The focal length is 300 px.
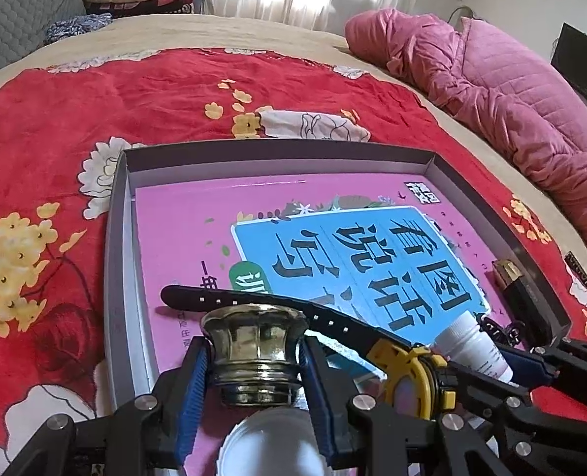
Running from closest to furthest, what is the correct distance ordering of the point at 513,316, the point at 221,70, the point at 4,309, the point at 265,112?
1. the point at 4,309
2. the point at 513,316
3. the point at 265,112
4. the point at 221,70

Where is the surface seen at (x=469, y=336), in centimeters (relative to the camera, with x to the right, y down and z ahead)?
(9.3, 4.8, 13.3)

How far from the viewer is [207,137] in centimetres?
25.8

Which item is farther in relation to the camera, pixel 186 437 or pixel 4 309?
pixel 4 309

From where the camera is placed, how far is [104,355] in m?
0.11

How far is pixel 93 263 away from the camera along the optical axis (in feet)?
0.45

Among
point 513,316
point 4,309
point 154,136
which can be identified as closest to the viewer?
point 4,309

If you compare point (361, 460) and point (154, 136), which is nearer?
point (361, 460)

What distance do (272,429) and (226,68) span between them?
19.00 inches

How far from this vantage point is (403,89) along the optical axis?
575mm

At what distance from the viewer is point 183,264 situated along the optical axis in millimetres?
155

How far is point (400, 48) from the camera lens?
2.521ft

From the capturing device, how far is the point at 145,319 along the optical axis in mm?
126

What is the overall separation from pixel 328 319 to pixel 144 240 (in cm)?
11.1

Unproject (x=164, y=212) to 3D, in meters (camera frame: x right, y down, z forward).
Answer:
(-0.081, -0.018, 0.179)

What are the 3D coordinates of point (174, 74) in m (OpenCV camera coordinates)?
(-0.156, -0.233, 0.354)

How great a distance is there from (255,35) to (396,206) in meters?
0.92

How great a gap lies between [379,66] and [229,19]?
30.09 inches

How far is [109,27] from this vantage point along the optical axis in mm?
787

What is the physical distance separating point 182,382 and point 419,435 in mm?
72

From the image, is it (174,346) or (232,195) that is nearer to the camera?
(174,346)

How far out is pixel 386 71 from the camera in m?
0.86

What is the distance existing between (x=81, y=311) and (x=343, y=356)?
131 mm
